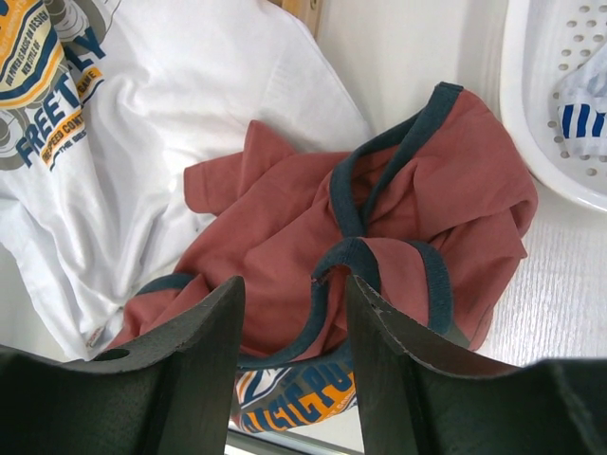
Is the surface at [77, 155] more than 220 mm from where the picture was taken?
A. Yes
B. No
A. Yes
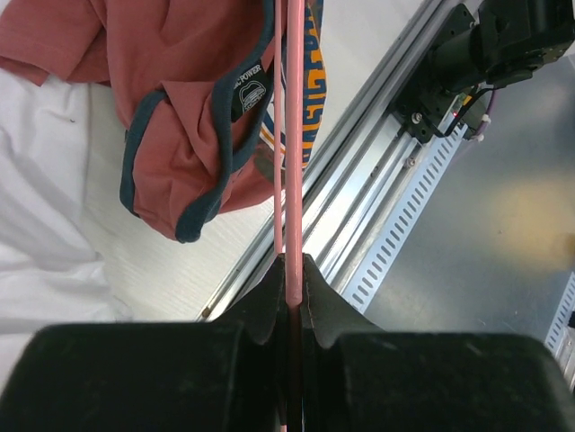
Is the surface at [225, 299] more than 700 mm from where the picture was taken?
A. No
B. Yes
A. No
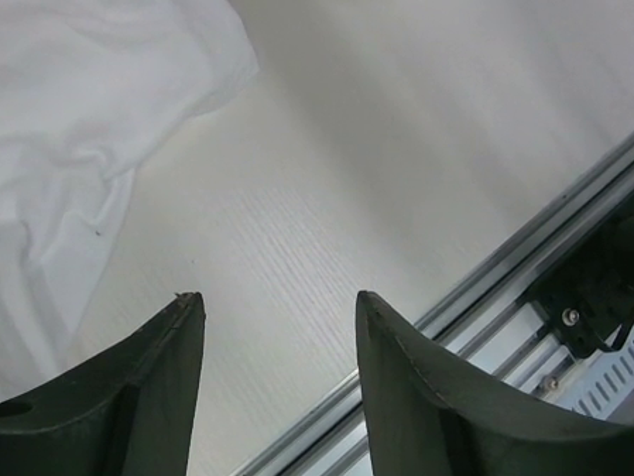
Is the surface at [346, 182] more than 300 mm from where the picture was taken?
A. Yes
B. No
A. Yes
